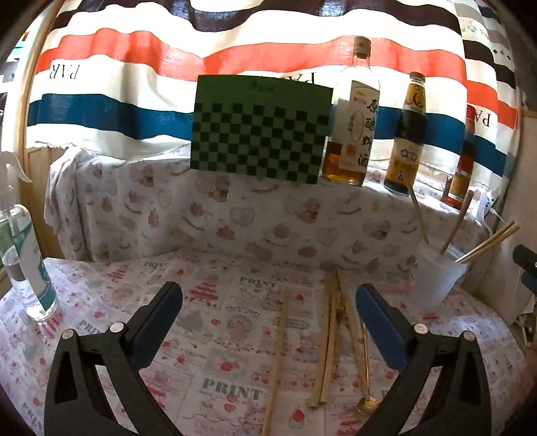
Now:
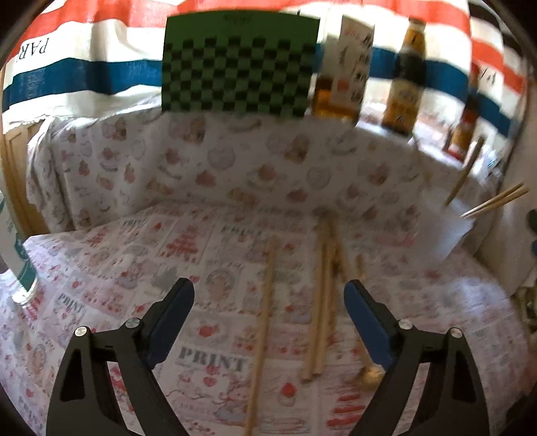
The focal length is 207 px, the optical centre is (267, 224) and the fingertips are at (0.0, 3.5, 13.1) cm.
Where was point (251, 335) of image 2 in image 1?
[266, 371]
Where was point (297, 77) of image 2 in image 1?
[312, 146]
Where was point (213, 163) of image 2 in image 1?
[234, 220]
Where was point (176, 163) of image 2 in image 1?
[199, 216]
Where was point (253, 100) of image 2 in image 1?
[273, 165]
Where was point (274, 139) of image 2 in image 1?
[289, 201]
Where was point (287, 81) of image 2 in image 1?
[303, 149]
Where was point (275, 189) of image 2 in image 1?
[288, 245]
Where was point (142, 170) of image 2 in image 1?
[166, 218]
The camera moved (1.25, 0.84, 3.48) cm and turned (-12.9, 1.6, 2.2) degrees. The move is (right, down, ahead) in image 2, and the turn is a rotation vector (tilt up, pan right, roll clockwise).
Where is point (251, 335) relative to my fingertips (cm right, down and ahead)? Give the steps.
Same point in image 1: (266, 371)
Lens distortion: too large to triangulate
Depth by eye ≈ 15.5 cm
Right of the camera ≈ -1.3 cm
Down from the camera ≈ 9.3 cm
Offset = (right, down, depth) - fingertips = (-1.3, 9.3, 15.5) - (0.0, 3.5, 13.1) = (-1.3, 5.8, 2.4) cm
Between the fingers? no
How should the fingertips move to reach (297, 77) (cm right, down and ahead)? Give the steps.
Same point in image 1: (312, 146)
Lens distortion: too large to triangulate
Depth by eye ≈ 18.1 cm
Right of the camera ≈ 3.3 cm
Down from the camera ≈ -15.8 cm
Offset = (right, down, depth) - fingertips = (3.3, -15.8, 18.1) - (0.0, 3.5, 13.1) = (3.3, -19.3, 5.0) cm
Between the fingers? no
